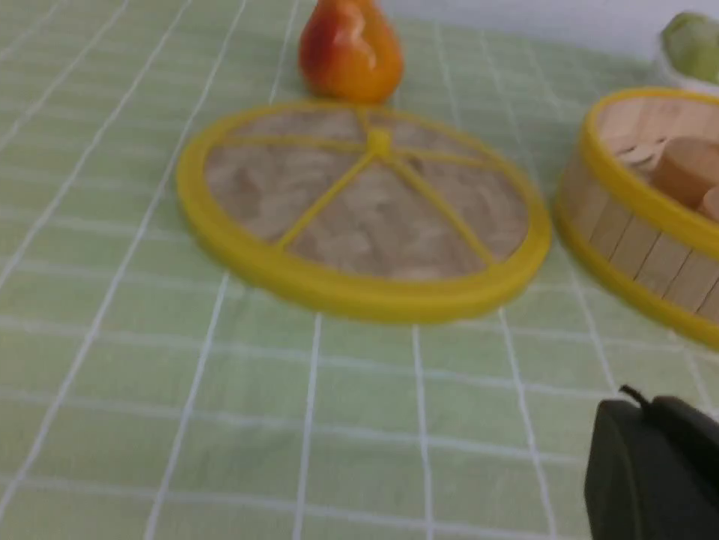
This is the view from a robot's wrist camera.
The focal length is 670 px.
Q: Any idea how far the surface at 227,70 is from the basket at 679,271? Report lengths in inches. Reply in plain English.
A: It's about 13.9 in.
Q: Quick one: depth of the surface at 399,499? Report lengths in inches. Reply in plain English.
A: 10.0 in, roughly.
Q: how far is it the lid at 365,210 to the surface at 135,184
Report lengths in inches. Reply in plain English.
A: approx 5.3 in
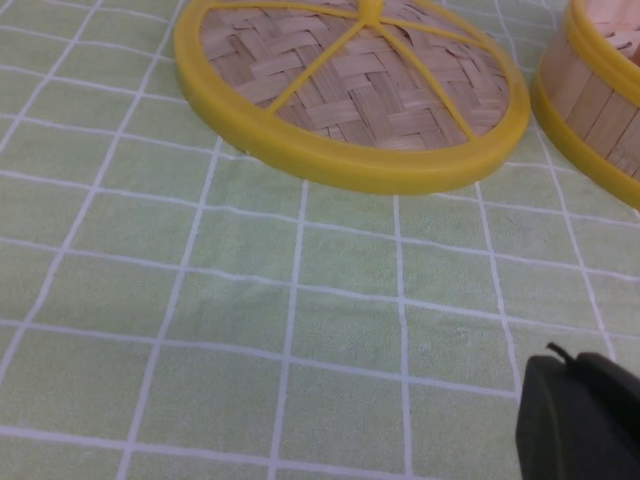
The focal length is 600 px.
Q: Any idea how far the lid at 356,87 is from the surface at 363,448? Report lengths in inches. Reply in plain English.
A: It's about 7.6 in.
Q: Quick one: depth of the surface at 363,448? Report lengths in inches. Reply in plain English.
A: 8.5 in, roughly.
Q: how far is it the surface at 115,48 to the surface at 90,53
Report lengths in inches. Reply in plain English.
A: approx 0.6 in
